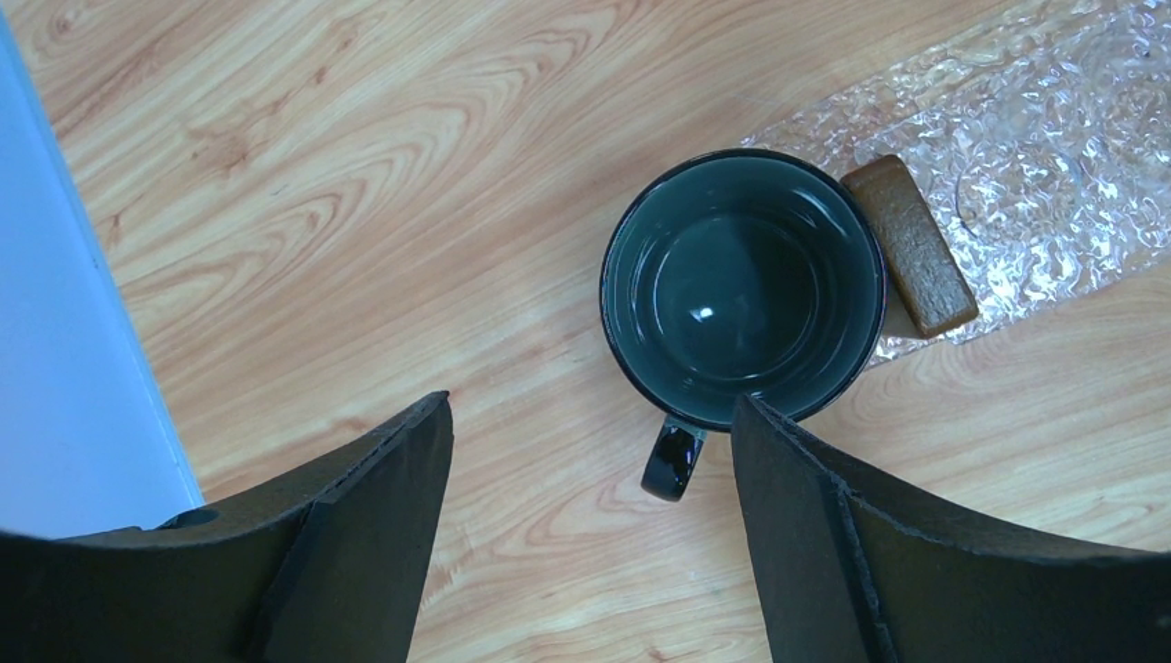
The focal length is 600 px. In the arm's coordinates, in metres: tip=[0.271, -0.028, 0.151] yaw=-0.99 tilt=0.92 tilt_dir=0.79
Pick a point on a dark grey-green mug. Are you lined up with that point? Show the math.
Dark grey-green mug: pixel (746, 272)
Going straight down, the gripper lands at: (628, 390)
Offset right in the image ~ 0.037 m
Offset up in the image ~ 0.047 m
Image right, in the arm's axes = (cos(yaw), sin(yaw)) = (cos(-0.99), sin(-0.99)) = (0.549, -0.836)
Image up, in the arm's axes = (-sin(yaw), cos(yaw)) = (0.836, 0.549)
Move = offset right * image right + offset up * image up = 0.037 * (0.549, -0.836) + 0.047 * (0.836, 0.549) = (0.060, -0.005) m
New position = tip + move = (0.271, -0.028) + (0.060, -0.005) = (0.331, -0.033) m
Length of the move = sqrt(0.060**2 + (-0.005)**2) = 0.060 m
Lined up (within 0.02 m)? 0.060 >= 0.02, so no
